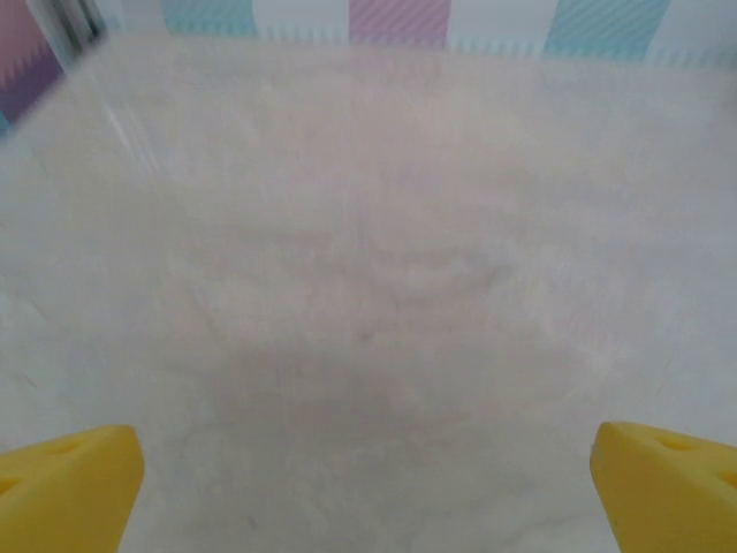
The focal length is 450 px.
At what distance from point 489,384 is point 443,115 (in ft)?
0.67

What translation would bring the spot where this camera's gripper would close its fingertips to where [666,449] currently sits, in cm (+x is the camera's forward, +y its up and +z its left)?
(-1.7, 0.6, -5.1)

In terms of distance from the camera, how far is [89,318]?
216mm

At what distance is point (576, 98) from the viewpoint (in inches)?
13.18

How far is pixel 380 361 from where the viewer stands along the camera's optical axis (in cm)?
20.3

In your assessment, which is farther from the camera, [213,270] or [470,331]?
[213,270]

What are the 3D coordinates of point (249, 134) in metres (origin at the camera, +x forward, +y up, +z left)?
(0.305, 0.097, 0.076)

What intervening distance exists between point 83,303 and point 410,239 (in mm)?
170

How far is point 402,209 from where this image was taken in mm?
262

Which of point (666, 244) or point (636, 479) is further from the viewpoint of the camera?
point (666, 244)

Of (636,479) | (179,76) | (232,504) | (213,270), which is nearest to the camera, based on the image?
(636,479)

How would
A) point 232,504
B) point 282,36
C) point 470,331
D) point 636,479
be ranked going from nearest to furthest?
point 636,479, point 232,504, point 470,331, point 282,36

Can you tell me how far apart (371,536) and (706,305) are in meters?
0.20

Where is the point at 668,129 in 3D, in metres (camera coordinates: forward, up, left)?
(0.312, 0.103, -0.214)

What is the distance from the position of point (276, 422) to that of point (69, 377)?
9.6 cm

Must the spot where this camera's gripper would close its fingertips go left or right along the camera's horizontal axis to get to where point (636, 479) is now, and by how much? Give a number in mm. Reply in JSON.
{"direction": "right", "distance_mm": 48}

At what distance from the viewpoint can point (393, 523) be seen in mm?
164

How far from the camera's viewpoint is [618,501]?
3.33 inches

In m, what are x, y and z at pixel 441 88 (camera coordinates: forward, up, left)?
(0.342, 0.144, -0.060)

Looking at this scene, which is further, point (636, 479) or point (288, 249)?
point (288, 249)

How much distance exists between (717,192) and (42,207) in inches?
15.93

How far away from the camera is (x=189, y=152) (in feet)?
0.96

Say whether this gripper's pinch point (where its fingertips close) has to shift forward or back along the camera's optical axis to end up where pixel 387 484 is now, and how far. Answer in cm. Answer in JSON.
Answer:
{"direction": "forward", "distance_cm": 7.9}

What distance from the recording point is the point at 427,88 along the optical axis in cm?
34.1

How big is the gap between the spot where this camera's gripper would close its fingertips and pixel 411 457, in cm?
9.4

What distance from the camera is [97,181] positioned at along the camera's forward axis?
0.28m

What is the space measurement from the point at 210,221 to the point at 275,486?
149 millimetres
